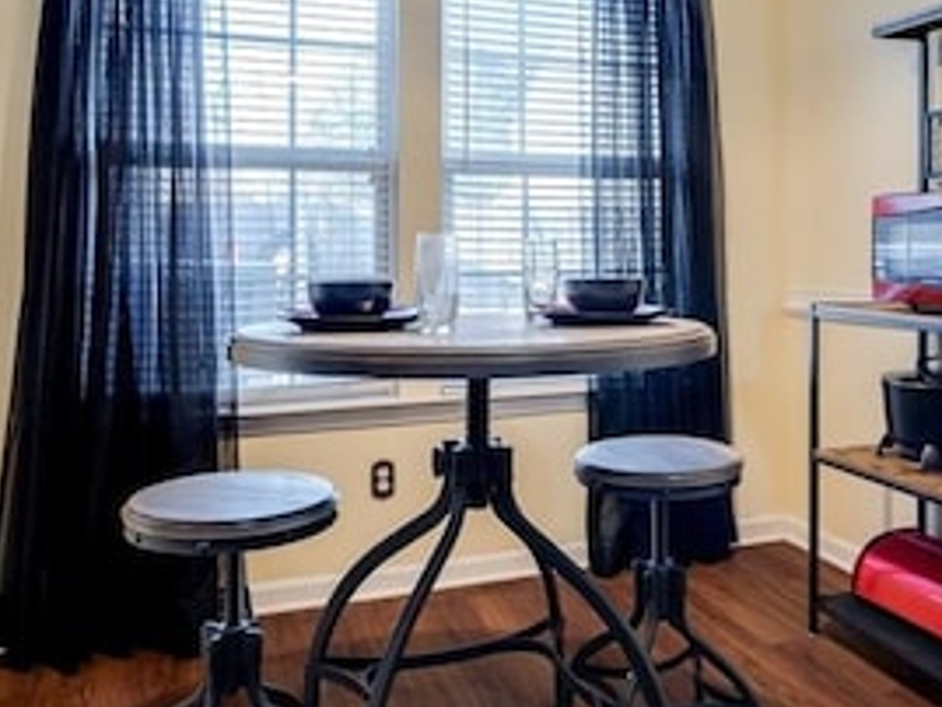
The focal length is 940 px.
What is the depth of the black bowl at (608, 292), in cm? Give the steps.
Edges: (562, 292), (644, 292)
Real size ≈ 16.5 cm
Size in the image = 644 − 562 = 82 px
Depth = focal length × real size ÷ size in the image = 940 × 16.5 ÷ 82 = 189.1 cm
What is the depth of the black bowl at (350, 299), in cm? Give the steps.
Edges: (308, 298), (392, 296)
Real size ≈ 16.0 cm
Size in the image = √((392 − 308)² + (298 − 296)²) = 84 px
Depth = focal length × real size ÷ size in the image = 940 × 16.0 ÷ 84 = 179.0 cm
